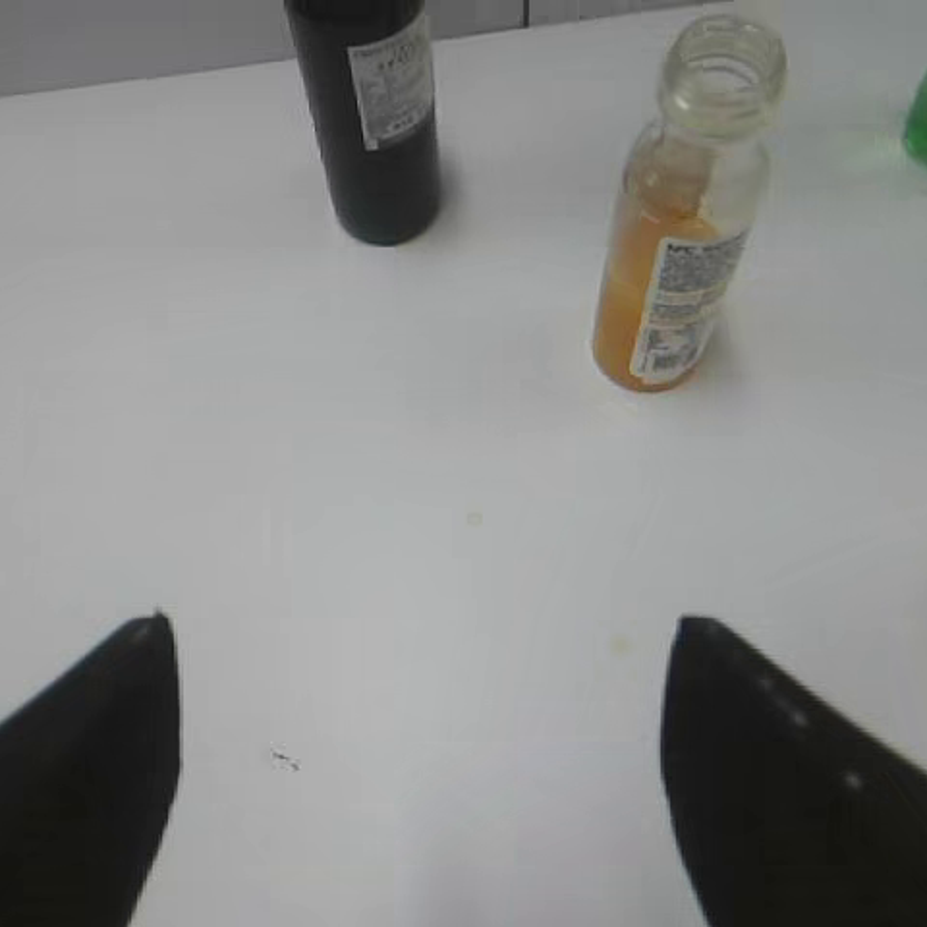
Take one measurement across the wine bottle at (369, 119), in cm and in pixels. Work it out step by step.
Physical size ~ 5.5 cm
Edge pixels: (314, 125), (434, 114)
Size in pixels = sqrt((434 - 314)**2 + (125 - 114)**2) = 121 px
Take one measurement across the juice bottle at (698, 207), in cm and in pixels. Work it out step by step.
Physical size ~ 4.7 cm
Edge pixels: (623, 181), (750, 225)
Size in pixels = sqrt((750 - 623)**2 + (225 - 181)**2) = 134 px
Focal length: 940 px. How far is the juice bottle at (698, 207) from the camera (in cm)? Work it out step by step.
Depth = focal length * physical size / size in pixels = 940 * 4.7 / 134 = 33.0 cm
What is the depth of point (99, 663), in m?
0.103
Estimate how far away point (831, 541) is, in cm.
40.8
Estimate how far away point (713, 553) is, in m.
0.411
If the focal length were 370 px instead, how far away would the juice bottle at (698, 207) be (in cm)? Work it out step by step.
Depth = focal length * physical size / size in pixels = 370 * 4.7 / 134 = 13.0 cm
